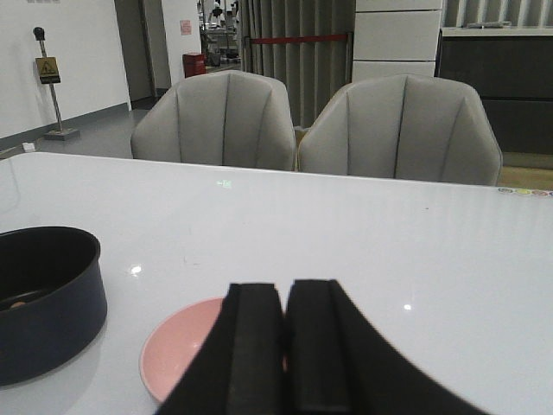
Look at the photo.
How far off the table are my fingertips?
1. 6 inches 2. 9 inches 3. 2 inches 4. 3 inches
2
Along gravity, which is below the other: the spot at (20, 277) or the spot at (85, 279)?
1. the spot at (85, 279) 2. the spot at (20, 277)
2
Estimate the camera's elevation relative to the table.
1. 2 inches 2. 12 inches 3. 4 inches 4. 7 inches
2
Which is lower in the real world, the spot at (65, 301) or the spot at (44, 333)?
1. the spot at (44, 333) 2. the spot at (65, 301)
1
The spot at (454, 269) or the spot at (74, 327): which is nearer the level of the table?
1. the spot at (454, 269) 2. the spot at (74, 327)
1
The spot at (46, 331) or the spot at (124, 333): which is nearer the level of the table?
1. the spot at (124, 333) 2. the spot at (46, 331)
1
